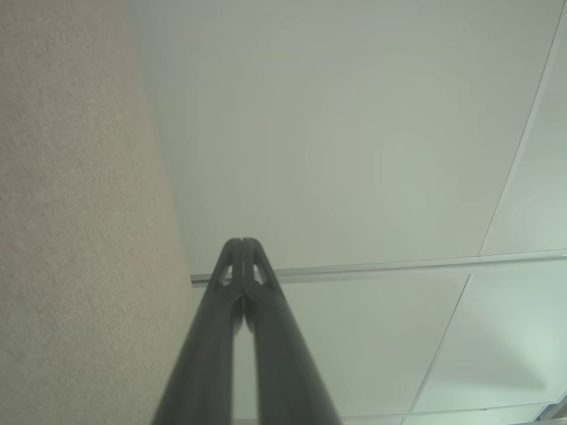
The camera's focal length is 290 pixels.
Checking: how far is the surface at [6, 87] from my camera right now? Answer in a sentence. From the viewpoint of this photo, the surface at [6, 87] is 15.0 centimetres away.
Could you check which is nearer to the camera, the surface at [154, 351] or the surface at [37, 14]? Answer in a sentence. Weighing the surface at [154, 351] against the surface at [37, 14] for camera distance, the nearer is the surface at [37, 14].
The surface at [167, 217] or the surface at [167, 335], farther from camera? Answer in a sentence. Checking the surface at [167, 217] against the surface at [167, 335], the farther from the camera turns out to be the surface at [167, 217].
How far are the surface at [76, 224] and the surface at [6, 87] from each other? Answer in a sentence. Going straight from the surface at [76, 224] to the surface at [6, 87] covers 9.9 centimetres.
